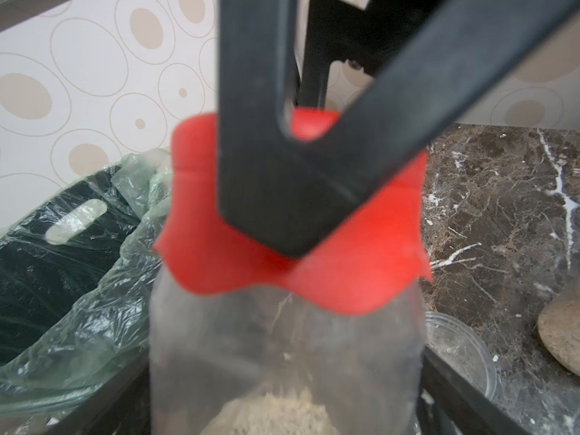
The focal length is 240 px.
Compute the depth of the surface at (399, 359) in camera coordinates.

0.071 m

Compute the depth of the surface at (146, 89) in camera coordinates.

0.476 m

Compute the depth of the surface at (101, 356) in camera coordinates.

0.132 m

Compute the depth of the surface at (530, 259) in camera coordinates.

0.310 m

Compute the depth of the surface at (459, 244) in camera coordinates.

0.349 m

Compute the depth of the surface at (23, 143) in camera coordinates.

0.372 m

